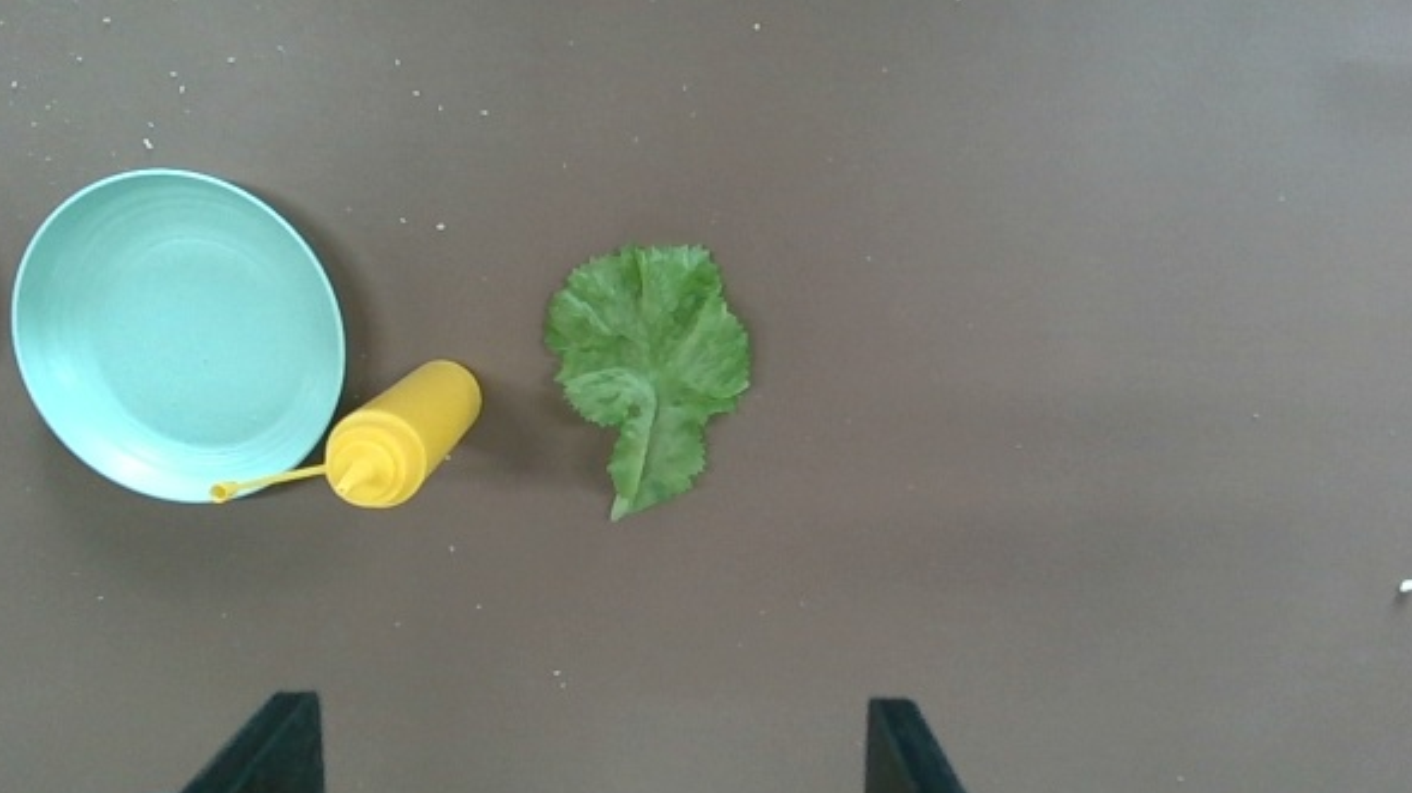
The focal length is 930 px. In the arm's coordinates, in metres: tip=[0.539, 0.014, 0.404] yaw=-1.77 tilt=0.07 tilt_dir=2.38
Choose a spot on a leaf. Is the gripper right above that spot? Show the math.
Leaf: pixel (646, 336)
Going straight down, the gripper lands at: (664, 369)
Offset right in the image ≈ -0.010 m
Offset up in the image ≈ 0.019 m
Image right, in the arm's axes = (cos(yaw), sin(yaw)) = (cos(-1.77), sin(-1.77)) = (-0.198, -0.980)
Image up, in the arm's axes = (-sin(yaw), cos(yaw)) = (0.980, -0.198)
Move = offset right × image right + offset up × image up = -0.010 × (-0.198, -0.980) + 0.019 × (0.980, -0.198) = (0.021, 0.006) m
Target = tip + move = (0.539, 0.014) + (0.021, 0.006) = (0.560, 0.020) m
Length of the move = √(0.021² + 0.006²) = 0.022 m
Lined up (within 0.02 m)? 0.022 ≥ 0.02, so no
